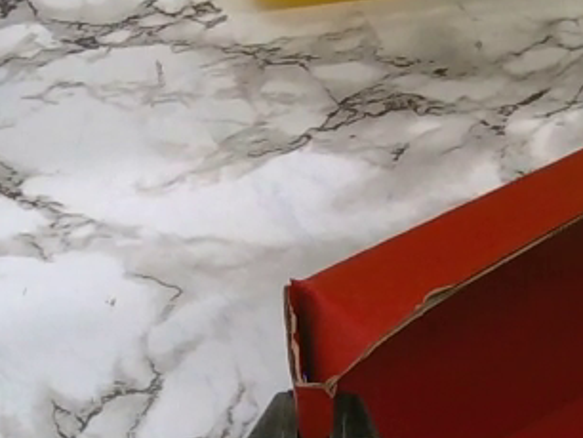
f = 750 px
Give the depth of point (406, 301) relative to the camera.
It's roughly 121 millimeters from the lens.
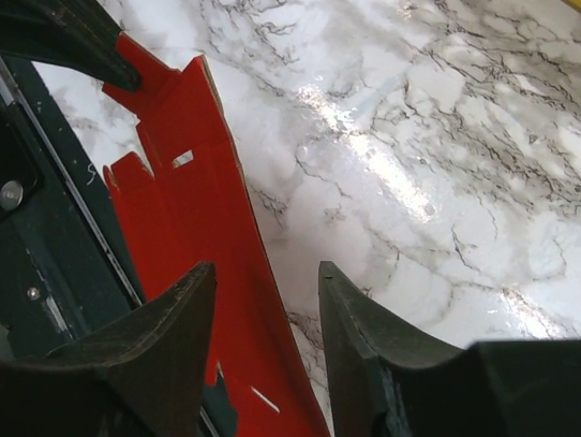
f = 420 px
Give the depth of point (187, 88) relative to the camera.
It's roughly 147 millimeters from the lens.
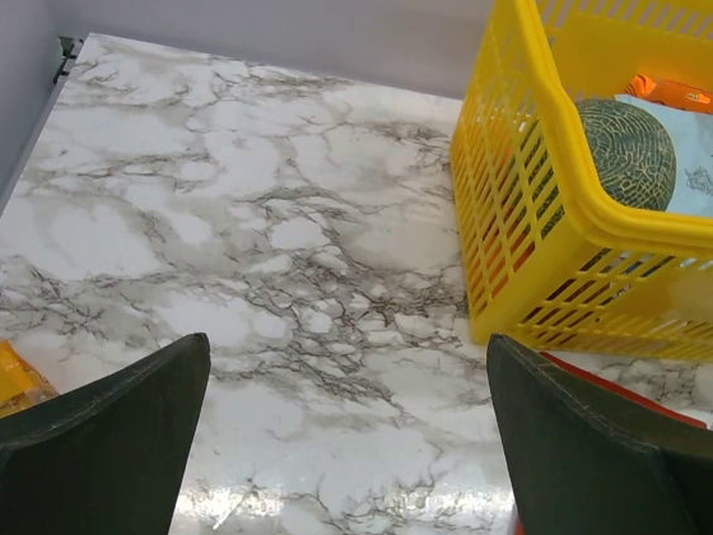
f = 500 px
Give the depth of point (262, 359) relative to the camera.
It's roughly 427 millimeters from the lens.
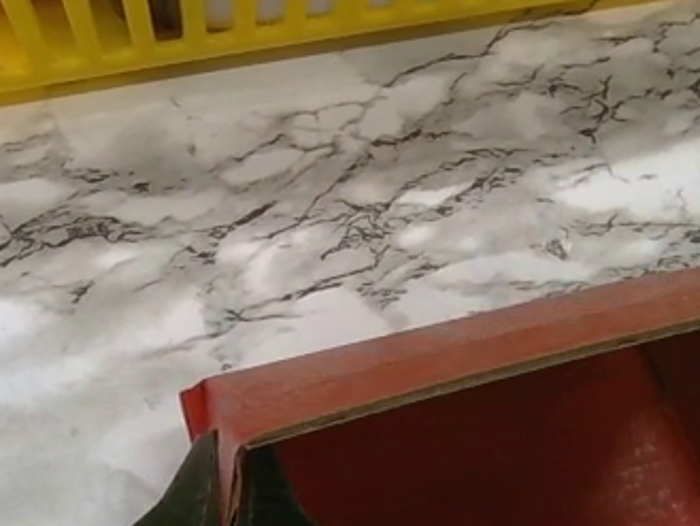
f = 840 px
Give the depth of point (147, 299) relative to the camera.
It's roughly 218 millimeters from the lens.
